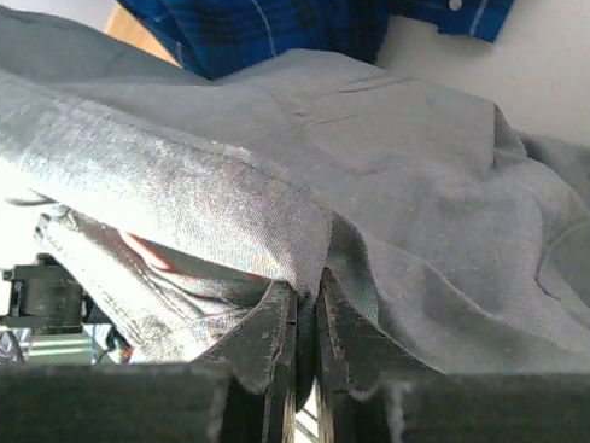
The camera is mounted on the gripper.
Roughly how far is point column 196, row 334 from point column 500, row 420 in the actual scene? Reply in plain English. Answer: The vector from point column 196, row 334 to point column 500, row 420 has a length of 4.8 inches.
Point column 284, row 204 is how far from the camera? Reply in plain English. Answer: From the lens, point column 284, row 204 is about 5.0 inches away.
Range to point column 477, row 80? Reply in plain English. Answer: Point column 477, row 80 appears at a camera distance of 15.6 inches.
